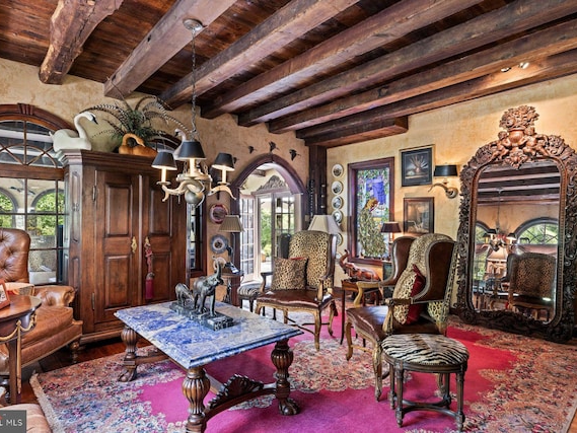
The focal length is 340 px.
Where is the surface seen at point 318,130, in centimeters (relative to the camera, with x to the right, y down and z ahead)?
(49, -141, 556)

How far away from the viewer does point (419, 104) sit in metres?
4.40

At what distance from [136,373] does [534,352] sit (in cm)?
384

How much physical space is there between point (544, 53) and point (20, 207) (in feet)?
17.0

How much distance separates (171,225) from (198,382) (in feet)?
7.65

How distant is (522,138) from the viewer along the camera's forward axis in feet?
13.5

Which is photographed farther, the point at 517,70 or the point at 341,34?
the point at 517,70

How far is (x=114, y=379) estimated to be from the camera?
2.75 m

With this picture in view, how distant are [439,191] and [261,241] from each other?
4.12 m

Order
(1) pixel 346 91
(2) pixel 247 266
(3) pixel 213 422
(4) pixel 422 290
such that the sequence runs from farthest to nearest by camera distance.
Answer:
(2) pixel 247 266, (1) pixel 346 91, (4) pixel 422 290, (3) pixel 213 422

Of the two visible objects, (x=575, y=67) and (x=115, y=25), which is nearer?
(x=115, y=25)

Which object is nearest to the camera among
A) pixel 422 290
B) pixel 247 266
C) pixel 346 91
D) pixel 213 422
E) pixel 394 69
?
pixel 213 422

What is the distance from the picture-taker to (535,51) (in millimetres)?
2928

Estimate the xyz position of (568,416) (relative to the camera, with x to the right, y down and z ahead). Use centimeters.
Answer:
(189, 135, 233)

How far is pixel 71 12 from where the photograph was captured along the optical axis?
7.48 feet

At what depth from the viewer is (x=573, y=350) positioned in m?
3.55

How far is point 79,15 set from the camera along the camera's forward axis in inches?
90.8

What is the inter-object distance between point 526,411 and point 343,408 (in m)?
1.28

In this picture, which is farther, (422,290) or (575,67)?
(575,67)

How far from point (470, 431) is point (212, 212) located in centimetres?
383

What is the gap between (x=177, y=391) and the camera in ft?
8.49

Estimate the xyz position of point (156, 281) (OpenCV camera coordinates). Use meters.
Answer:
(-1.49, 0.73, 3.80)

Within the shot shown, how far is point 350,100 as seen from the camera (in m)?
4.36
